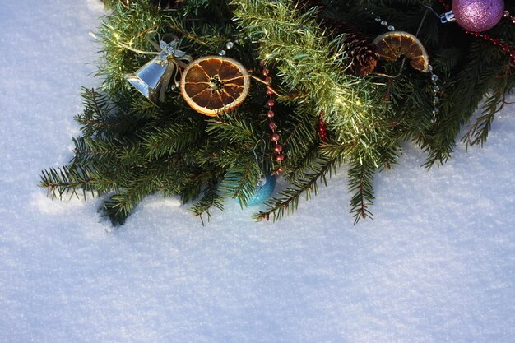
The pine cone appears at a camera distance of 0.832 m.
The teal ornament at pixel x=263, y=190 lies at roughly 0.906 m from the camera.
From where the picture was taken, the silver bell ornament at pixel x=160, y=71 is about 0.861 m away.
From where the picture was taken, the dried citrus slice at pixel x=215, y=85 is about 0.851 m away.
